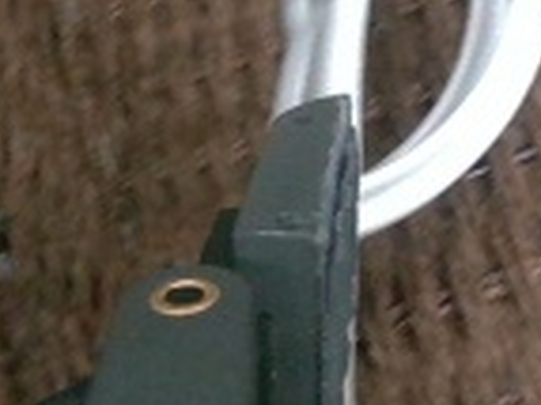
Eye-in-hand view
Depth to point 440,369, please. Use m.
Around 0.194 m.
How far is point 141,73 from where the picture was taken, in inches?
Looks like 8.7 in.
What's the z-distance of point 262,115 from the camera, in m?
Roughly 0.214 m from the viewpoint.
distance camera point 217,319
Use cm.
I'd estimate 7.0 cm.
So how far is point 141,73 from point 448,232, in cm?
I'd say 9.0 cm.
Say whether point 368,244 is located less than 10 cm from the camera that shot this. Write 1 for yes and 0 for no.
0
